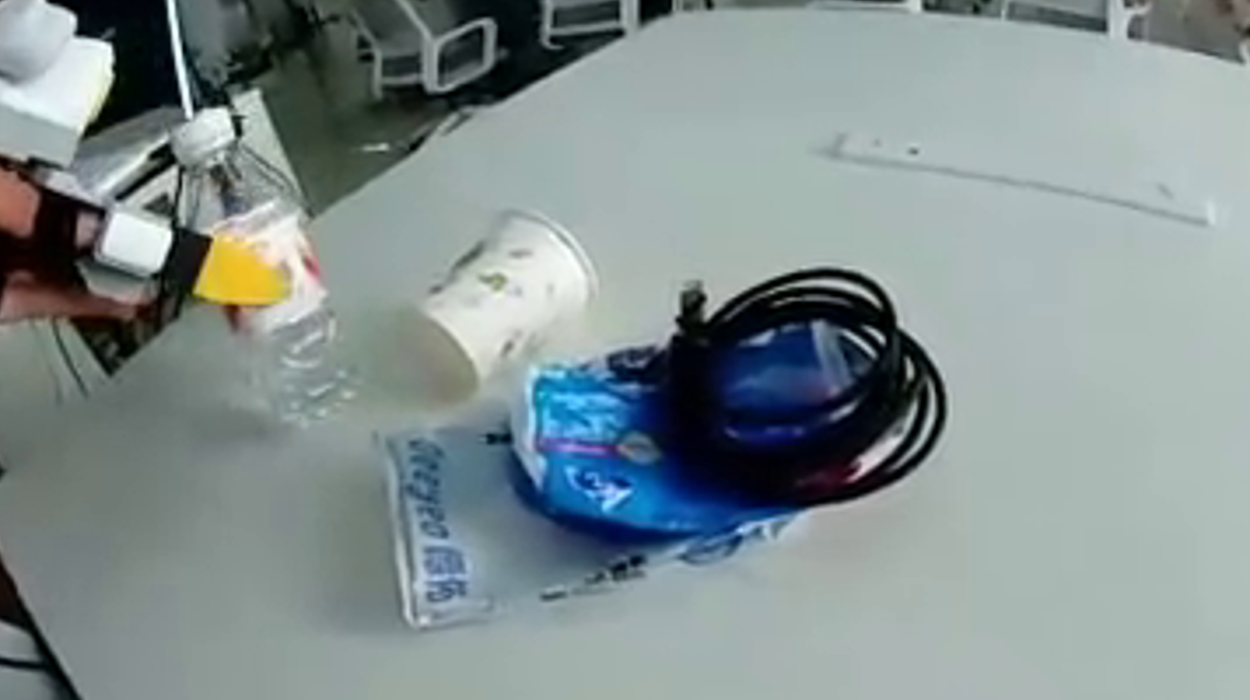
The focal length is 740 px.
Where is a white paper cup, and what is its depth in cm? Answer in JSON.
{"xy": [526, 278], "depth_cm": 35.0}
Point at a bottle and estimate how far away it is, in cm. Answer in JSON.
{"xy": [236, 194], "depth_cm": 31.9}
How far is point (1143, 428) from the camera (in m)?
0.238
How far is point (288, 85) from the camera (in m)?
4.307
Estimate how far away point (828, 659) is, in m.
0.215
